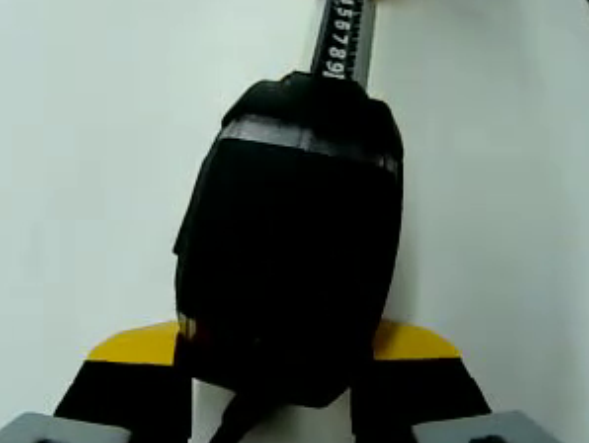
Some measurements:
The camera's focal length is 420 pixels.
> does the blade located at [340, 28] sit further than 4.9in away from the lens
yes
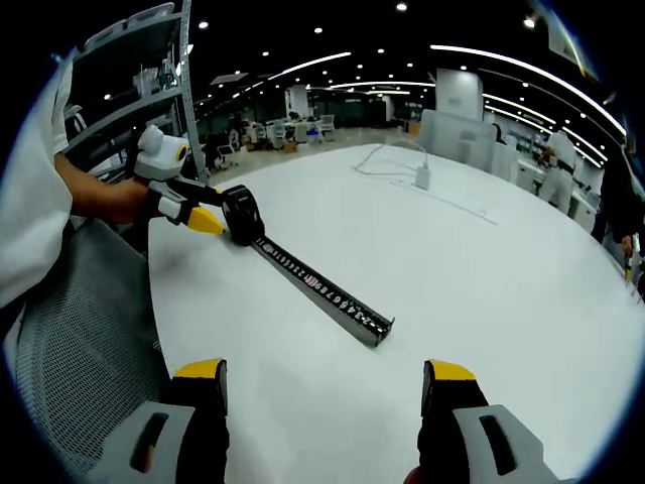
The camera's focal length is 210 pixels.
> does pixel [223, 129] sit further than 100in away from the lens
yes
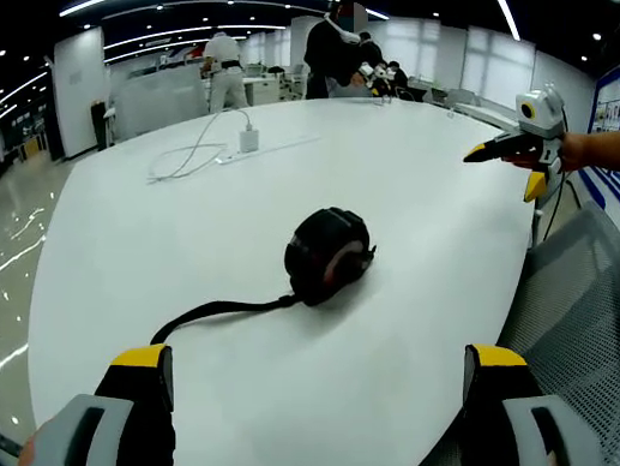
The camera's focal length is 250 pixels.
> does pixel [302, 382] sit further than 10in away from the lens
no
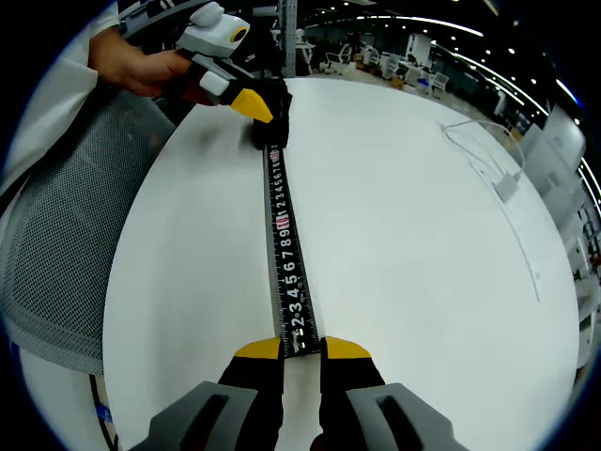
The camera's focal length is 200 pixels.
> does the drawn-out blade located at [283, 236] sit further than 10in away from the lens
no
